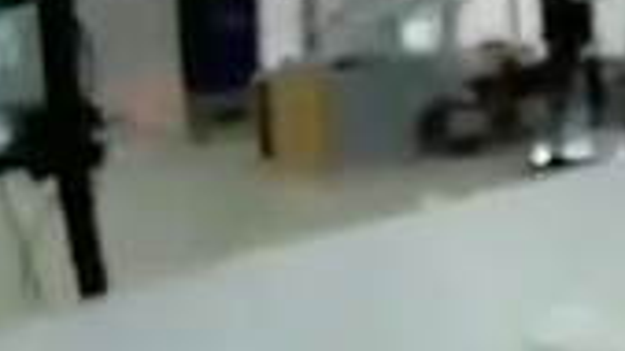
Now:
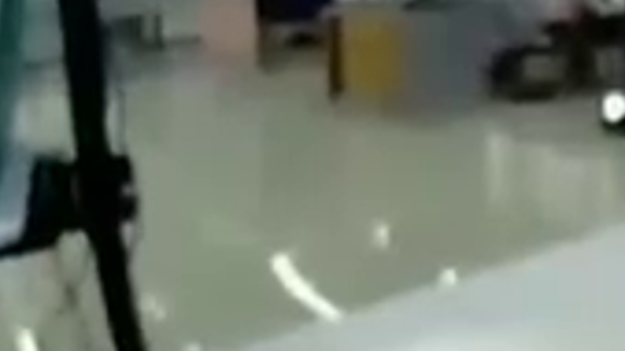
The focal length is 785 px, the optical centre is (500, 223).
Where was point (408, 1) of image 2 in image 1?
[333, 63]
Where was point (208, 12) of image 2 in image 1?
[136, 90]
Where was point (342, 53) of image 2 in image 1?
[271, 118]
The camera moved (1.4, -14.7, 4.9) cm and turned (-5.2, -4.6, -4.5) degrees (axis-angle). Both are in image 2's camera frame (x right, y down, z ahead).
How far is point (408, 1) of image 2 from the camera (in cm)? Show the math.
In image 1: (333, 63)
Lens distortion: too large to triangulate
Depth by eye ≈ 536.2 cm
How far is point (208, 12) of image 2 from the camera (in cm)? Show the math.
In image 1: (136, 90)
Lens distortion: too large to triangulate
Depth by eye ≈ 572.7 cm
